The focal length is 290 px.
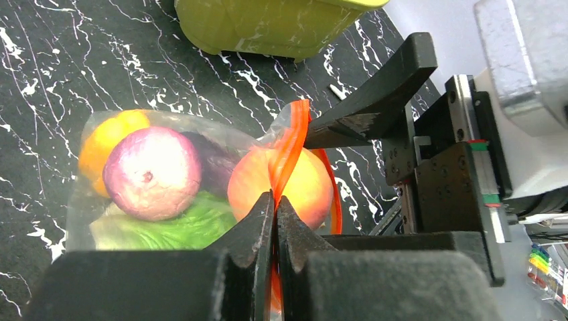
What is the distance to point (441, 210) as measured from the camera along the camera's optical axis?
0.475 feet

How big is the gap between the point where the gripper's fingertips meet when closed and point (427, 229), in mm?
87

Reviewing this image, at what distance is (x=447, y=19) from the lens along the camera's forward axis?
594 mm

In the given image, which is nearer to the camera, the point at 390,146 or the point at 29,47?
the point at 390,146

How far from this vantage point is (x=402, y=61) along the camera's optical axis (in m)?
0.148

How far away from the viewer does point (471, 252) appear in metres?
0.113

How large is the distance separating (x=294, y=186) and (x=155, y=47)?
1.069 ft

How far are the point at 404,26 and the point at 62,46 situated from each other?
2.093 ft

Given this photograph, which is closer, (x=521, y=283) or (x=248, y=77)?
(x=248, y=77)

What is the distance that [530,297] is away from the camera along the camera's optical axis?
2.012 feet

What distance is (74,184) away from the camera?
305mm

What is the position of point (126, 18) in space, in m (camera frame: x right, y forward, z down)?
(-0.201, 0.378, -0.192)

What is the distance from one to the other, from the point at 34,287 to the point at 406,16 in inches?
30.67

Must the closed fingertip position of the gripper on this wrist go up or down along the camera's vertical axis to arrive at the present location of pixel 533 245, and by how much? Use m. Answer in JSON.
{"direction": "down", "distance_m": 0.171}

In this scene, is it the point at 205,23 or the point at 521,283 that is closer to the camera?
the point at 205,23

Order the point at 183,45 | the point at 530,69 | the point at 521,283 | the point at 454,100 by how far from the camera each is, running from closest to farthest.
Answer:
the point at 530,69 → the point at 454,100 → the point at 183,45 → the point at 521,283

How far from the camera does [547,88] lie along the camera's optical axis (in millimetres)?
75

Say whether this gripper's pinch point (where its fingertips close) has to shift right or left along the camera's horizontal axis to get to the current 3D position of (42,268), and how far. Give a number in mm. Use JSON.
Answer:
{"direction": "left", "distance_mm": 231}

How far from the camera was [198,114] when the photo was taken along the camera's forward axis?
1.279ft

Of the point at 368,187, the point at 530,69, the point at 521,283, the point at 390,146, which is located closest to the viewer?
the point at 530,69

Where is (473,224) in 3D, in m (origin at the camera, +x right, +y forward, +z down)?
(0.082, 0.121, 0.026)

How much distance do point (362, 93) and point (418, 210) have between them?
3.41 inches

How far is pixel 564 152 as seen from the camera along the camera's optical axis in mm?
95

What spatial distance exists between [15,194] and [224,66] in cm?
28.8

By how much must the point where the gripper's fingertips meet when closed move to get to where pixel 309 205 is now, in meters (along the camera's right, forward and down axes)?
(0.020, 0.022, 0.006)

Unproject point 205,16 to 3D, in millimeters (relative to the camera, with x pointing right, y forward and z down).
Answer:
(-88, 344, -176)

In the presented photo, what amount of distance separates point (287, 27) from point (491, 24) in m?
0.310
